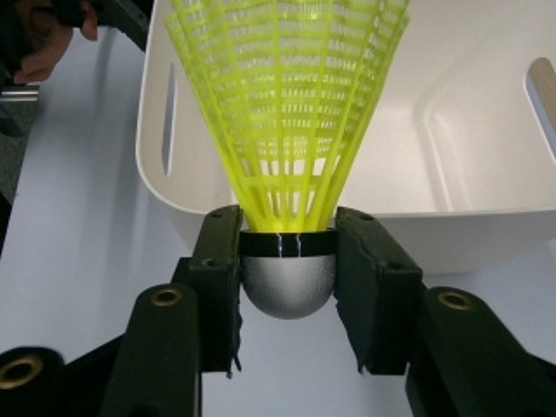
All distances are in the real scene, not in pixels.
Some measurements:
**Question:** Can you measure the spot at (516, 183) to the spot at (46, 287)?
**Answer:** 14.4 inches

**Question:** Where along the depth axis is the spot at (548, 19), counting from the camera?
**Answer:** 10.5 inches

**Question:** Can you estimate how far the spot at (483, 127) is from the spot at (167, 245)?
**Answer:** 11.0 inches

**Question:** How far away from the viewer does the spot at (46, 287) sit?
**Answer:** 11.3 inches

**Question:** Find the depth of the spot at (516, 183).
**Answer:** 11.2 inches

**Question:** Estimate the distance that separates the spot at (179, 245) and the spot at (92, 261).
**Answer:** 2.8 inches

**Question:** Is the spot at (92, 261) less than 7.9 inches from the camera? Return a boolean.
**Answer:** false

**Question:** Compute the depth of the spot at (179, 245) in camera coordinates.
**Answer:** 12.2 inches

